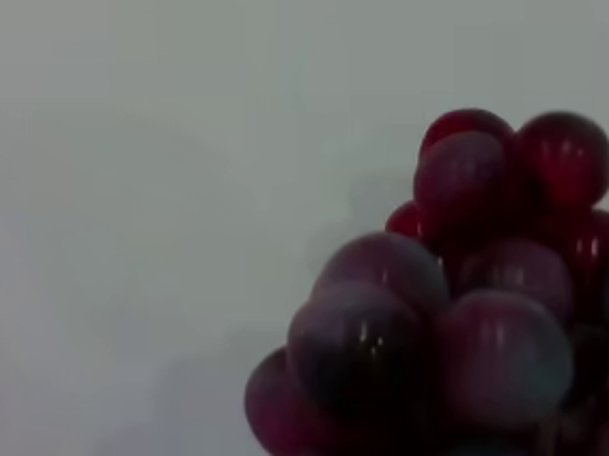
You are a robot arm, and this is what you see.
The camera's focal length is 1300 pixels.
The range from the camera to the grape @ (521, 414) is 18 centimeters.
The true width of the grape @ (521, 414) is 2 centimeters.
